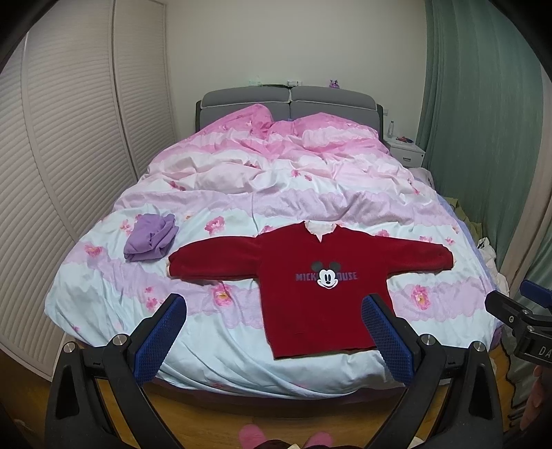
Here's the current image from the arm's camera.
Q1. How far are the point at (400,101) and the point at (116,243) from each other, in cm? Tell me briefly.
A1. approx 279.1 cm

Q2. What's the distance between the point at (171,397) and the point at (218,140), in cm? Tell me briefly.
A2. I'd say 140.7 cm.

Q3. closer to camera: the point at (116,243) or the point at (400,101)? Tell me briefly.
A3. The point at (116,243).

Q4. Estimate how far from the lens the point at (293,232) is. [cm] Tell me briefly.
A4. I'd say 65.5 cm.

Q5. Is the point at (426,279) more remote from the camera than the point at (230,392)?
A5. Yes.

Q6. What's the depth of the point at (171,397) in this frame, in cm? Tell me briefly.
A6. Somewhere near 67.4 cm.

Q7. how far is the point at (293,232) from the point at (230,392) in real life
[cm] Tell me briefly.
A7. Roughly 49.1 cm.

